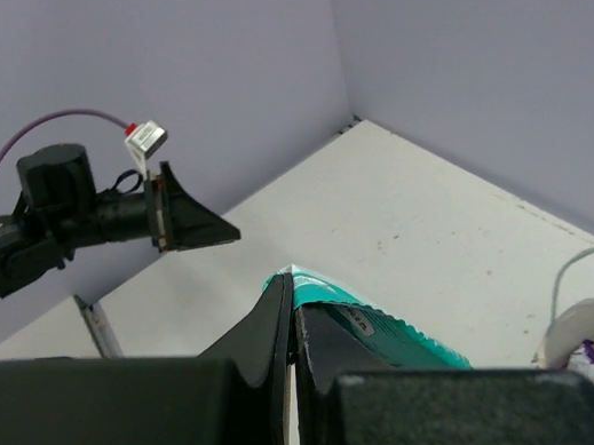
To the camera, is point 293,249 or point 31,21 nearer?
point 31,21

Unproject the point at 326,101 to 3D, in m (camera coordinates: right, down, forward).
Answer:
(0.068, -0.280, 1.038)

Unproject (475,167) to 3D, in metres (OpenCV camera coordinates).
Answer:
(0.340, -0.105, 0.856)

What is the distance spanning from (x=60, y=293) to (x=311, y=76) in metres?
0.682

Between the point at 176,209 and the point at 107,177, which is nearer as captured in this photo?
the point at 176,209

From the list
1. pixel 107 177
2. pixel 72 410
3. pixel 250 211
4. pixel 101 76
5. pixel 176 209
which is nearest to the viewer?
pixel 72 410

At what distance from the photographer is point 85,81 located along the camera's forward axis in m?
0.714

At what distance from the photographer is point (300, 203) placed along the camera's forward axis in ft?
3.026

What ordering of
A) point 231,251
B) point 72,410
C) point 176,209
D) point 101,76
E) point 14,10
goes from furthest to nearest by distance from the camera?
point 231,251, point 101,76, point 14,10, point 176,209, point 72,410

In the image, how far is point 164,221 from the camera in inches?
19.66

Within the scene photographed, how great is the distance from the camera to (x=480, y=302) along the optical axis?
0.678 meters

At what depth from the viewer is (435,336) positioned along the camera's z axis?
0.659 m

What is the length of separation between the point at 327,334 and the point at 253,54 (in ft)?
2.812

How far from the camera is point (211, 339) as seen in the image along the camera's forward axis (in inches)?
29.61

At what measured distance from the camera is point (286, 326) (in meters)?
0.098

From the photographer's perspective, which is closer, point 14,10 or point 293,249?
point 14,10

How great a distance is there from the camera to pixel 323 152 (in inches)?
39.89

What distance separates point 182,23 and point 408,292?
0.587m

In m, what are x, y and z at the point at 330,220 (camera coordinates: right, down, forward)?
(0.064, -0.005, 0.868)

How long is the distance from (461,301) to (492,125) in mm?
307

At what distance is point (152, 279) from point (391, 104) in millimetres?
606

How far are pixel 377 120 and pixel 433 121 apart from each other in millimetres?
173

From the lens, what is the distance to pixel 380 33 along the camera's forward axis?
85.2 centimetres
